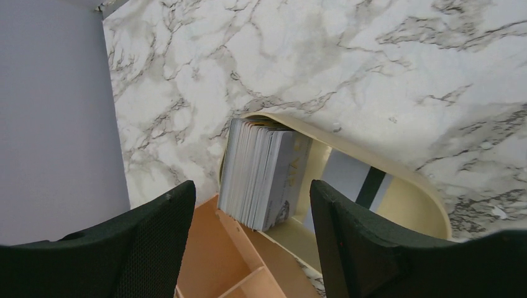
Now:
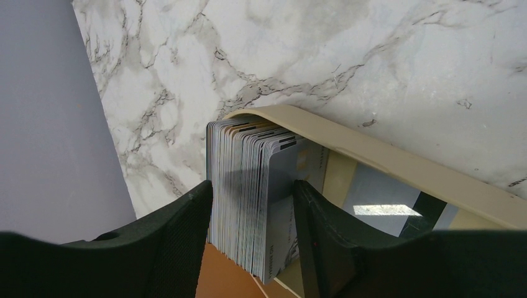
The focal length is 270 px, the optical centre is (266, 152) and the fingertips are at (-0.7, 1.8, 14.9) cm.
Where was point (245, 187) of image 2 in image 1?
[255, 161]
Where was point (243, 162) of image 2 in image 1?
[256, 146]
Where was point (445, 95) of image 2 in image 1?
[382, 114]
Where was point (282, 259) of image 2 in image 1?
[274, 217]
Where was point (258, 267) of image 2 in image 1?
[257, 223]
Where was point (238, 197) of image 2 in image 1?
[249, 172]
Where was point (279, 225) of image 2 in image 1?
[276, 190]
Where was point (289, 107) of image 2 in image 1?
[285, 115]
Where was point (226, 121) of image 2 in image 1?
[243, 119]
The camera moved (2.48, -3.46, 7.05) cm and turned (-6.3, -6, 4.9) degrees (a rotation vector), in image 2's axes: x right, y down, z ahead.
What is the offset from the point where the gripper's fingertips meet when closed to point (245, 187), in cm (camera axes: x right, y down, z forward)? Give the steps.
Match in image 1: (255, 161)
Lens distortion: small
With the camera's turn undone = (255, 161) rotated by (6.3, 6, -4.9) degrees = (283, 131)
Disparity in y = 131 - 187 = -56 px
Pixels from centre = 131 - 152 = -21 px
Depth = (focal length × move down - pixels from centre × move ahead) / disparity = (270 × (-3.46) - (-21) × 7.05) / (-56) = (-934.2 - (-148.05)) / (-56) = -786.15 / (-56) = 14.0 cm
Right of the camera = (x - centre x) × depth / focal length = (245 - 266) × 14.0 / 270 = -1.1 cm
Down from the camera = (y - centre y) × depth / focal length = (187 - 152) × 14.0 / 270 = 1.8 cm
Offset = (right, down, depth) - fingertips = (-1.1, 1.8, 14.0) - (-0.7, 1.8, 14.9) = (-0.4, 0.0, -0.9) cm
Between the fingers? yes
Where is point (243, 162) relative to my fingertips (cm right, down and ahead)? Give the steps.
Match in image 1: (256, 146)
Lens distortion: small
With the camera's turn undone = (256, 146) rotated by (6.3, 6, -4.9) degrees = (283, 116)
Disparity in y = 116 - 162 = -46 px
Pixels from centre = 116 - 152 = -36 px
Depth = (focal length × move down - pixels from centre × move ahead) / disparity = (270 × (-3.46) - (-36) × 7.05) / (-46) = (-934.2 - (-253.8)) / (-46) = -680.4 / (-46) = 14.8 cm
Right of the camera = (x - centre x) × depth / focal length = (243 - 266) × 14.8 / 270 = -1.3 cm
Down from the camera = (y - centre y) × depth / focal length = (162 - 152) × 14.8 / 270 = 0.5 cm
Offset = (right, down, depth) - fingertips = (-1.3, 0.5, 14.8) - (-0.7, 1.8, 14.9) = (-0.6, -1.3, -0.1) cm
Between the fingers? maybe
